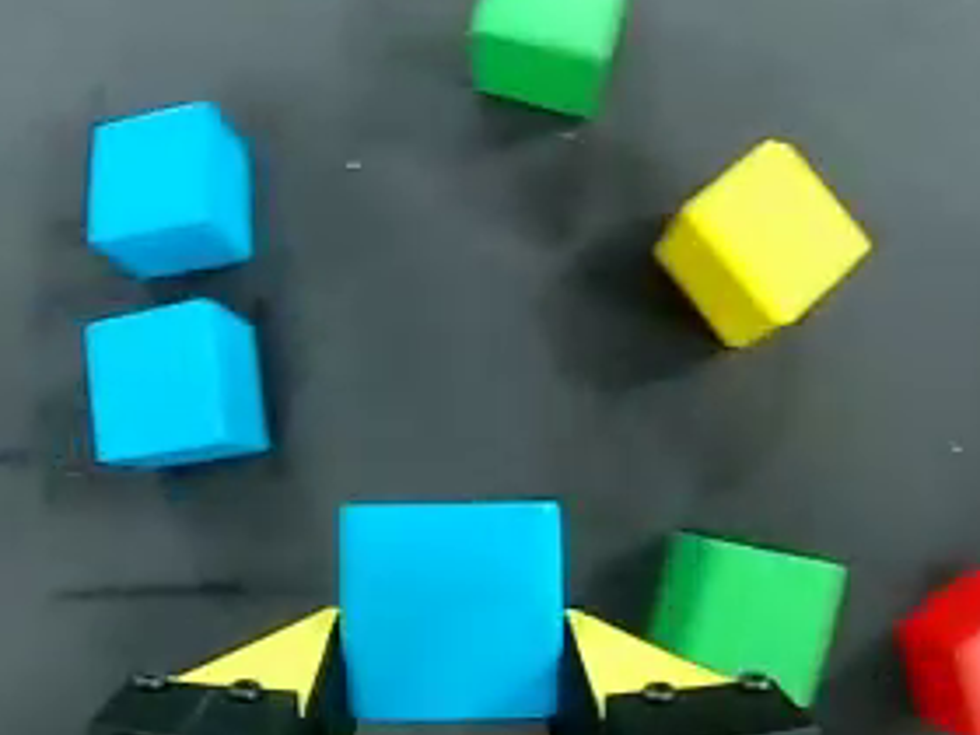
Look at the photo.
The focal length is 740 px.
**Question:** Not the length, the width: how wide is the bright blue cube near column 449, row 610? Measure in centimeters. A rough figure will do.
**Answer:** Looks like 3cm.

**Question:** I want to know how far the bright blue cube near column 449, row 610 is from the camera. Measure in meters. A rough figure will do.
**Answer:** The bright blue cube near column 449, row 610 sits about 0.10m away.

